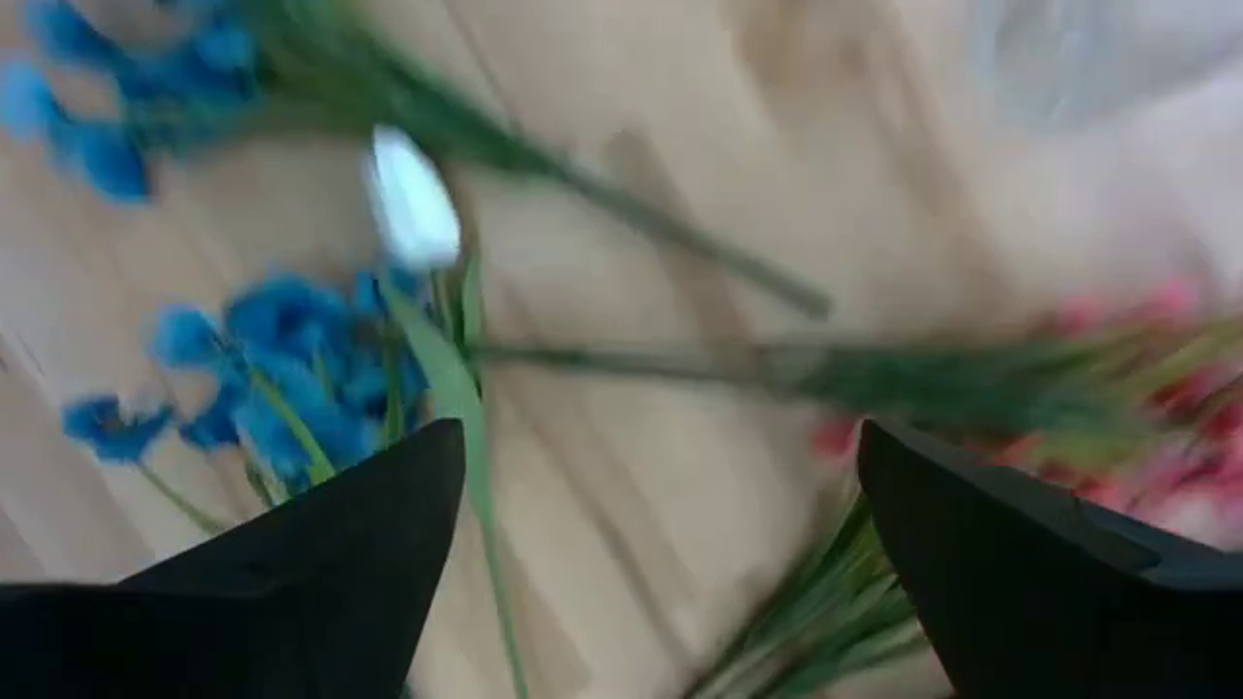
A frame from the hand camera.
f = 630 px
Input: width of the white bud at pixel (414, 195) in mm? Use a full sentence.
Output: Width-wise, the white bud at pixel (414, 195) comes in at 26 mm.
Input: Could you tell me how long the white bud at pixel (414, 195) is in the real world in mm? Use a full sentence.
Output: The estimated length of the white bud at pixel (414, 195) is 51 mm.
Input: distance camera the pink sprigs at pixel (1146, 389)
In mm, please. Use a full sentence.
Output: Seen from the camera, the pink sprigs at pixel (1146, 389) lies at a depth of 208 mm.
